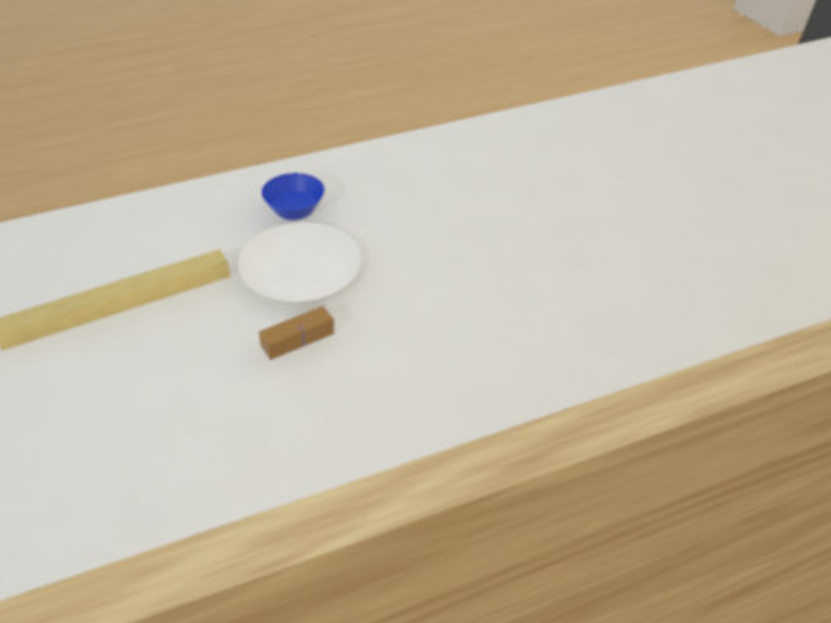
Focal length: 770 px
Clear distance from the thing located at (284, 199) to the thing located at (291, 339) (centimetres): 17.2
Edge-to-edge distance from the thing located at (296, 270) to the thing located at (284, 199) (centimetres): 1.2
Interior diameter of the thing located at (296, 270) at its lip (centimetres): 14.0
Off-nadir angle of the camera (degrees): 47
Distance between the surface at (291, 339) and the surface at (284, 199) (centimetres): 26.9
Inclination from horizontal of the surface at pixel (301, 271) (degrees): 0
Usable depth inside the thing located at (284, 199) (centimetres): 2.1
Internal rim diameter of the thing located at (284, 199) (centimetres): 7.9
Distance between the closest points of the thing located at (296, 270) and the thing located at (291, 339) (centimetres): 2.4
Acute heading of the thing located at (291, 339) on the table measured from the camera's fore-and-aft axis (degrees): 55
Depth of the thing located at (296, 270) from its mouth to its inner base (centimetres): 0.9
